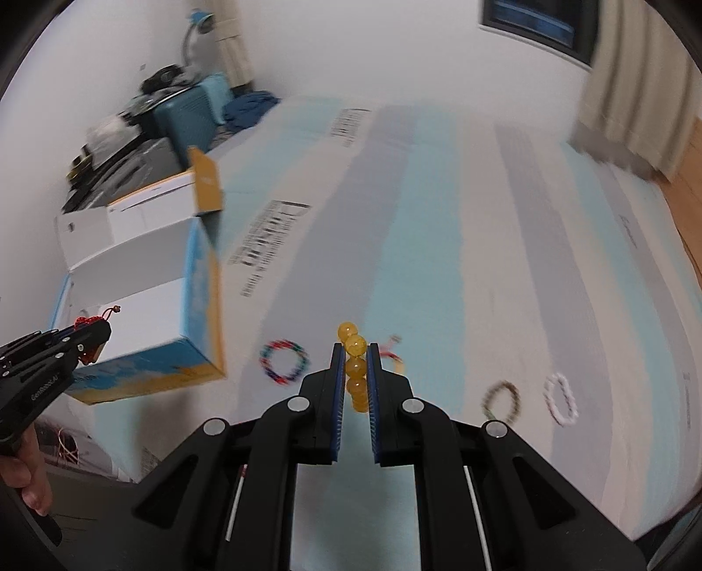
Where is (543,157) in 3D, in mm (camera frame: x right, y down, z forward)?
(663, -457, 717)

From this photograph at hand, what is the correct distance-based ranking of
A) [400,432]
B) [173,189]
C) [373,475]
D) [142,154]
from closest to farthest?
[400,432], [373,475], [173,189], [142,154]

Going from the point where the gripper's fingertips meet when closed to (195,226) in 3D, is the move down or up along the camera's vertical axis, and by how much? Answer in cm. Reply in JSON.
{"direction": "up", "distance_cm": 12.8}

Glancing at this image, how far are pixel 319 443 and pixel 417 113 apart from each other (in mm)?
1083

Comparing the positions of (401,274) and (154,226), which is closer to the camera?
(401,274)

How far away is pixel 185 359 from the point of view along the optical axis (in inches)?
10.61

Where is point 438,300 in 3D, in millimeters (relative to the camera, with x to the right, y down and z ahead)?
(127, 22, 415)

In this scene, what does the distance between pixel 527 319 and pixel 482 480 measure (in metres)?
0.417

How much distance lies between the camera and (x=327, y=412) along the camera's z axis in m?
0.073

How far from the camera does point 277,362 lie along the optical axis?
350 millimetres

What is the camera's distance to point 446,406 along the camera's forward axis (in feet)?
1.020

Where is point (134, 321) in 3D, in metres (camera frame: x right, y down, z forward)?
(-0.423, 0.067, 0.380)

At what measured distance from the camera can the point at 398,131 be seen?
792 mm

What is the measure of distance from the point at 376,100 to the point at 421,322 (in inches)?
38.07

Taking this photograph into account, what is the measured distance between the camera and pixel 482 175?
65.4 cm

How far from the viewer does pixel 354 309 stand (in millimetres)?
406

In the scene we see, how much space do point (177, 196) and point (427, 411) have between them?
70.9 centimetres

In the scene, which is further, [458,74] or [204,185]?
[458,74]

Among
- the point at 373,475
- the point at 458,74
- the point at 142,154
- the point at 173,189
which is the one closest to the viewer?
the point at 373,475

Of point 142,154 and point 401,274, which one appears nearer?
point 401,274

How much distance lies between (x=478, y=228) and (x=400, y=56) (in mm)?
807

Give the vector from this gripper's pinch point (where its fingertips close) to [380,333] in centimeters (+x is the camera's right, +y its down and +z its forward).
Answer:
(3.0, 3.0, 25.1)

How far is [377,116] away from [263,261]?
0.727 metres

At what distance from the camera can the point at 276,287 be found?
431mm

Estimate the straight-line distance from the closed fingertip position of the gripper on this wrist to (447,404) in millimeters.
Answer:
245

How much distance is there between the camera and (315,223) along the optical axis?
1.753ft

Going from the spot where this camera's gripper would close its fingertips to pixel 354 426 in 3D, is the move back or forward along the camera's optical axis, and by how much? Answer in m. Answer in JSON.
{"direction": "forward", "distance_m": 0.172}
